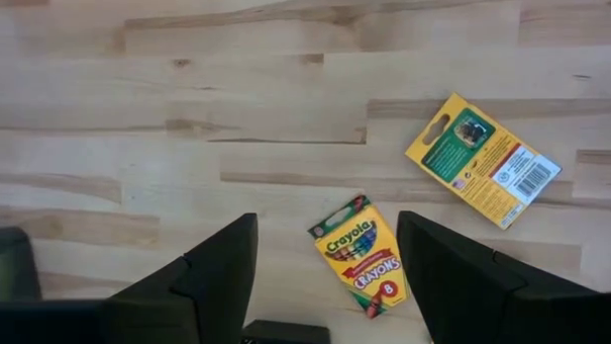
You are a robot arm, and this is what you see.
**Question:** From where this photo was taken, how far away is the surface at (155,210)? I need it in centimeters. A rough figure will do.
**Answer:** It's about 39 cm away.

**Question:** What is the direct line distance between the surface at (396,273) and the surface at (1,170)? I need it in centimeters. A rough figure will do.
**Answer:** About 51 cm.

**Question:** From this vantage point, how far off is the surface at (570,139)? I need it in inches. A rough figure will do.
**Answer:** I'd estimate 11 in.

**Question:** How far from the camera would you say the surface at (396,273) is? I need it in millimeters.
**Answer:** It's about 326 mm away.

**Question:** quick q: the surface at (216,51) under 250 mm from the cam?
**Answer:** no

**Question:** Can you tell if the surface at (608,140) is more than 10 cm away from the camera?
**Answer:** yes

